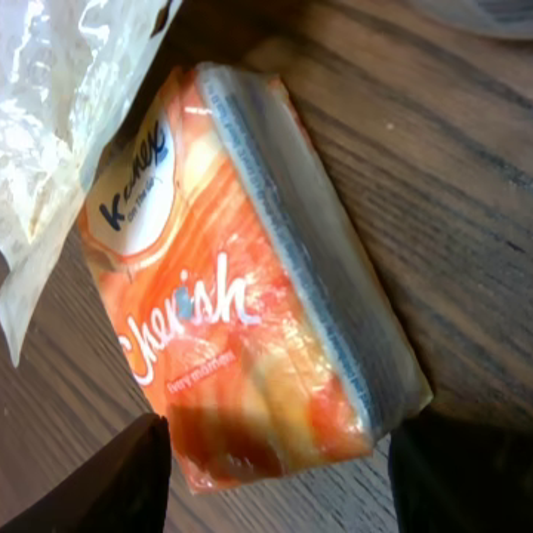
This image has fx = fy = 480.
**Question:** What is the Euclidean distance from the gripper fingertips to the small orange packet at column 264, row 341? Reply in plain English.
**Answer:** It measures 25 mm.

